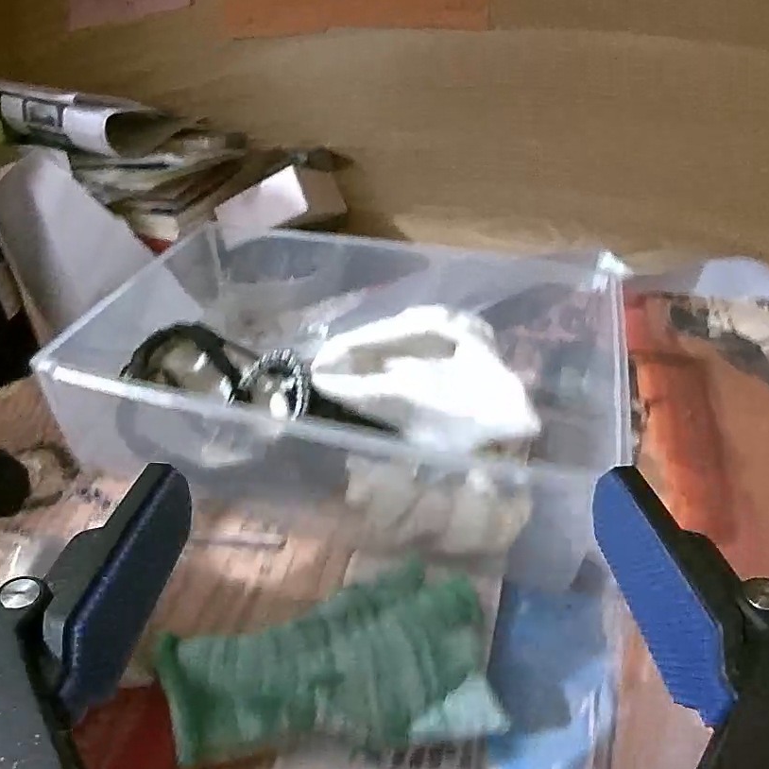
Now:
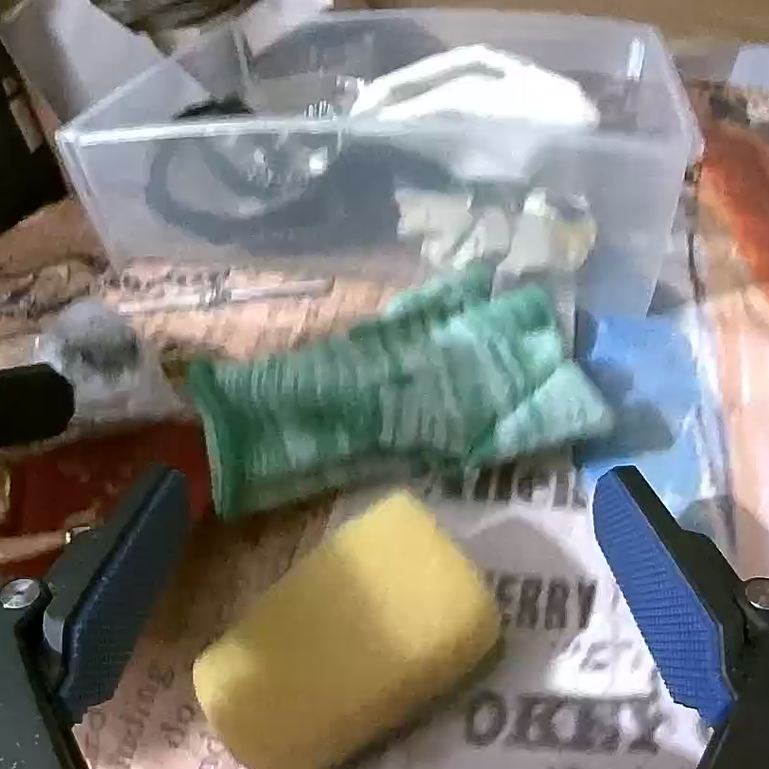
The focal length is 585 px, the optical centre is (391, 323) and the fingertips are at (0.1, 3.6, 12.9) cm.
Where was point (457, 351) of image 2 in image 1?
[385, 653]
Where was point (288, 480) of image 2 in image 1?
[239, 745]
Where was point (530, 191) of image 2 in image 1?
[472, 467]
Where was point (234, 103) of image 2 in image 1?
[203, 329]
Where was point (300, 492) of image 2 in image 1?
[249, 753]
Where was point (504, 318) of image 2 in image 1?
[430, 618]
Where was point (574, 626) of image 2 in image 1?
out of view
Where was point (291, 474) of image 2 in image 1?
[241, 741]
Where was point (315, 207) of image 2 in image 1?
[272, 468]
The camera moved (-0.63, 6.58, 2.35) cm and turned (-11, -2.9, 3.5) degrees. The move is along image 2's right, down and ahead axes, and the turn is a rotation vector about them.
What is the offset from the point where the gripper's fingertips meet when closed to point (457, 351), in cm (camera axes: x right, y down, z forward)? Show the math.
In image 1: (385, 653)
Lens distortion: too large to triangulate
Depth by eye ≈ 16.6 cm
Right of the camera = (x - centre x) × depth / focal length = (457 - 391) × 16.6 / 585 = 1.9 cm
Down from the camera = (y - centre y) × depth / focal length = (351 - 323) × 16.6 / 585 = 0.8 cm
Offset = (right, down, depth) - fingertips = (1.9, 0.8, 16.6) - (0.1, 3.6, 12.9) = (1.8, -2.8, 3.7) cm
Between the fingers? no
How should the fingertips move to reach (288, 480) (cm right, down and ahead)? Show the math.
In image 1: (239, 745)
Lens distortion: too large to triangulate
Depth by eye ≈ 14.8 cm
Right of the camera ≈ -2.7 cm
Down from the camera ≈ 4.1 cm
Offset = (right, down, depth) - fingertips = (-2.7, 4.1, 14.8) - (0.1, 3.6, 12.9) = (-2.8, 0.5, 1.9) cm
Between the fingers? no
